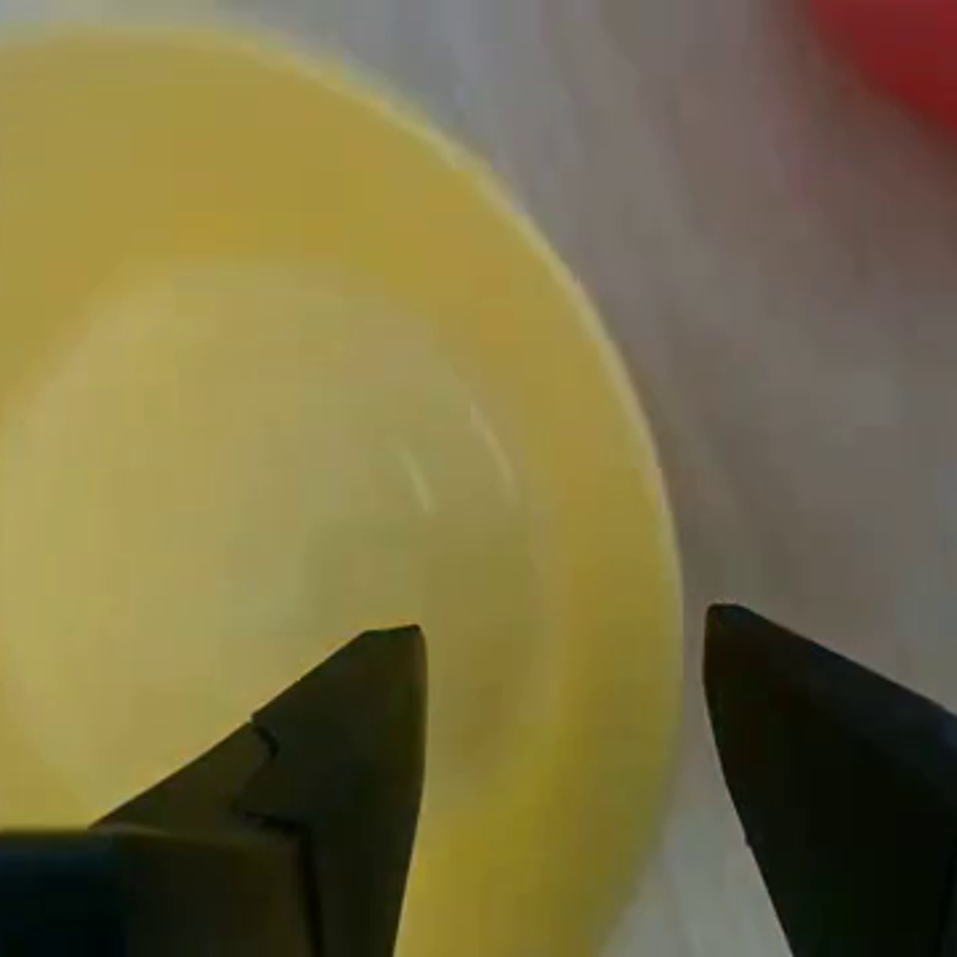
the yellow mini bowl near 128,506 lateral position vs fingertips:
left by 2.4 inches
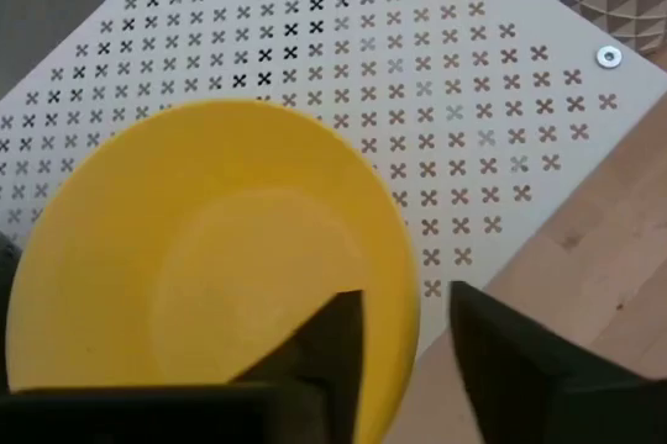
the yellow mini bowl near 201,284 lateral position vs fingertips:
left by 2.6 inches
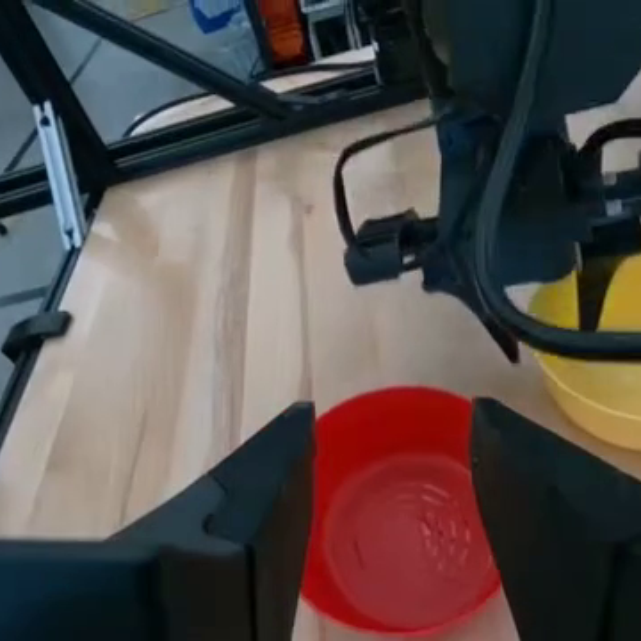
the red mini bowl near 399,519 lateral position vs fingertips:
right by 0.9 inches
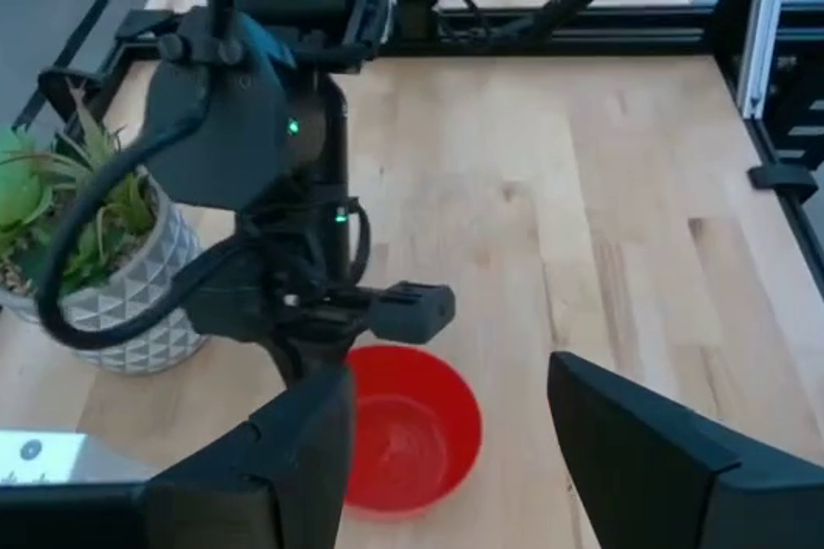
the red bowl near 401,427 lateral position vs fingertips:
left by 0.4 inches
